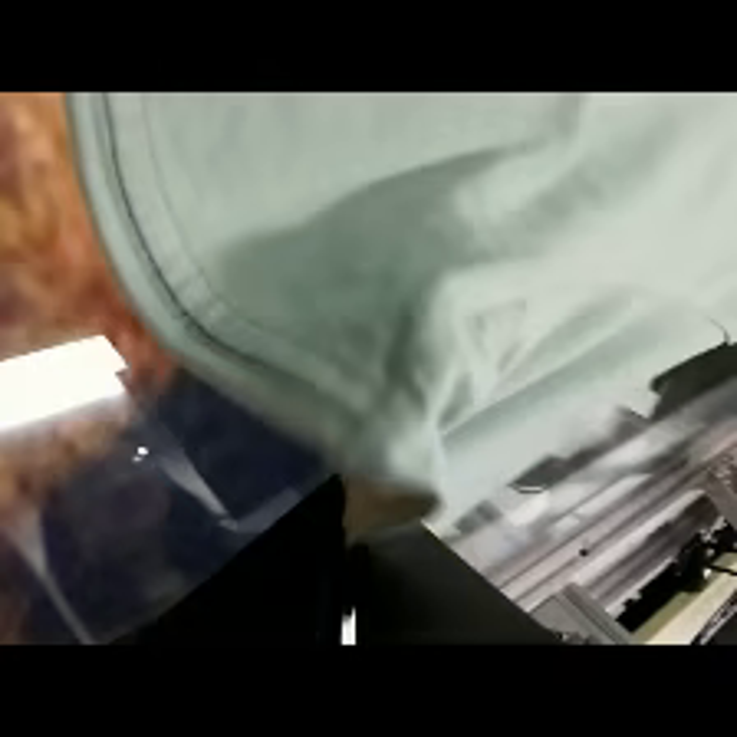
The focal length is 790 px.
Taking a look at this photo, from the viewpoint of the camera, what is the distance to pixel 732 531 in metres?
0.74

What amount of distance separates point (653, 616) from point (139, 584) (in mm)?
660

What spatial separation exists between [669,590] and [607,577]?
17.5 centimetres

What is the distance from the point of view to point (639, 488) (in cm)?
48.6

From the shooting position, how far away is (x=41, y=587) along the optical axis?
0.20 meters

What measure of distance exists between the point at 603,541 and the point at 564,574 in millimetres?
34

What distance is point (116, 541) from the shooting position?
209 millimetres

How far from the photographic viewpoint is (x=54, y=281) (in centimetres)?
15.0

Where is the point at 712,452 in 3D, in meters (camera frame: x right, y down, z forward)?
(0.250, 0.048, 0.536)

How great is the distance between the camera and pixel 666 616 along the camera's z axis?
30.14 inches

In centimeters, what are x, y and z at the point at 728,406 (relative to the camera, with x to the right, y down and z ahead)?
(24.1, 1.6, 49.4)

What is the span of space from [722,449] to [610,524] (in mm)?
117

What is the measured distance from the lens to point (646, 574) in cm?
67.3

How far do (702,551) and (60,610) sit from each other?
652mm

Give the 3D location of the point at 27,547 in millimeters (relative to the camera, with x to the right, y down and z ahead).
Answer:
(-76, 40, 191)

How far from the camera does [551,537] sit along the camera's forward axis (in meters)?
0.44

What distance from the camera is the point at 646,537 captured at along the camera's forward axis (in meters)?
0.63

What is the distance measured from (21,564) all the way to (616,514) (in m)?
0.39
